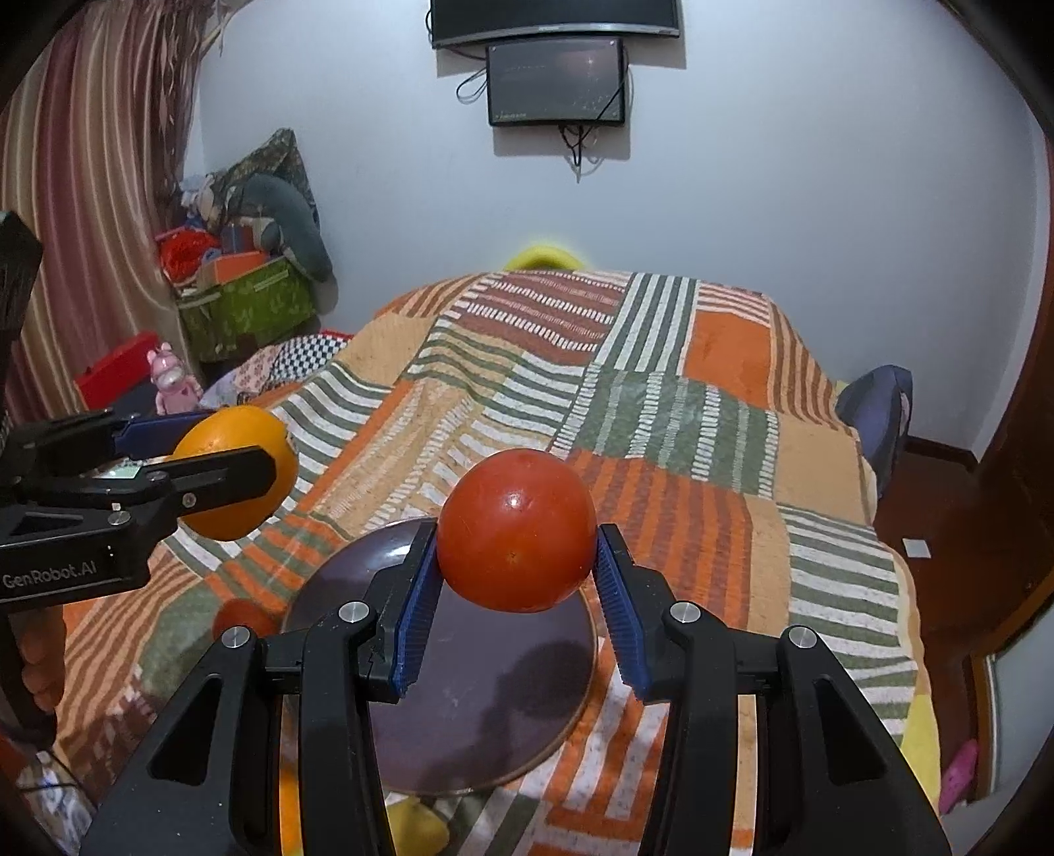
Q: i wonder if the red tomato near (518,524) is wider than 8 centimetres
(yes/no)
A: No
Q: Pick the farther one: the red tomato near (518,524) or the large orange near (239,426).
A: The large orange
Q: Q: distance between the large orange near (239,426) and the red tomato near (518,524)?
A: 116 millimetres
